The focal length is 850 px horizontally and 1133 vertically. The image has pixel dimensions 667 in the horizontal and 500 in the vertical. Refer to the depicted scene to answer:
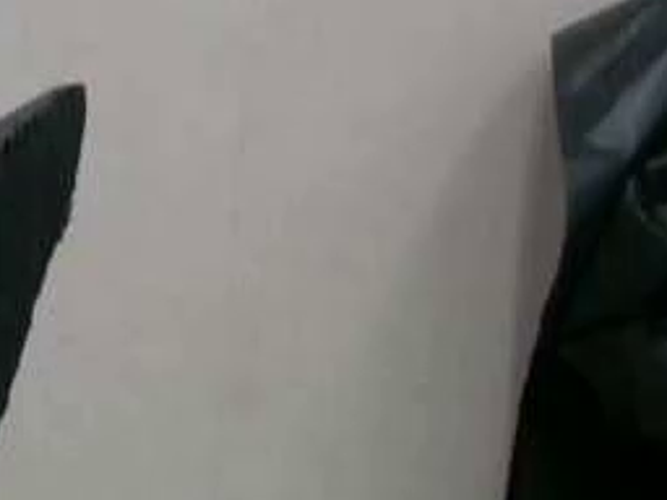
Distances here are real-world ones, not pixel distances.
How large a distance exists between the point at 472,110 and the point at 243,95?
104 millimetres

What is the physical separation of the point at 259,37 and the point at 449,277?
12.0 centimetres

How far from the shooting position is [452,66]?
14.76 inches

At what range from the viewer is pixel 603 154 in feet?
1.04

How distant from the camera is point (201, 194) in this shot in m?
0.38

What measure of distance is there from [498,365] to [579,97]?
0.368ft

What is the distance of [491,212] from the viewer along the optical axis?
387 mm

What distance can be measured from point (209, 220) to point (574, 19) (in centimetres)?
17.9

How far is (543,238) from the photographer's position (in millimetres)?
390

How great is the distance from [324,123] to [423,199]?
52 millimetres

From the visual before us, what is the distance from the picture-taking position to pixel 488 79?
376 millimetres

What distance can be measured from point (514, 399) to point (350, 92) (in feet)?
0.44

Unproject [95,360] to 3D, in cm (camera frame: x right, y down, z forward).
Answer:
(-10.9, 3.7, 39.7)

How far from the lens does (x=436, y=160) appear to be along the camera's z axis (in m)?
0.38

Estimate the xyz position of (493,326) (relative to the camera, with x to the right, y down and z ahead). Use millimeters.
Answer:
(75, 26, 397)

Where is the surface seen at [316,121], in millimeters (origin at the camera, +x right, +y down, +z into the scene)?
(-7, -44, 379)

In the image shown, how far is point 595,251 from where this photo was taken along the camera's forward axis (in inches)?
12.54

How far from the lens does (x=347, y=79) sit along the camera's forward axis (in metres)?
0.38
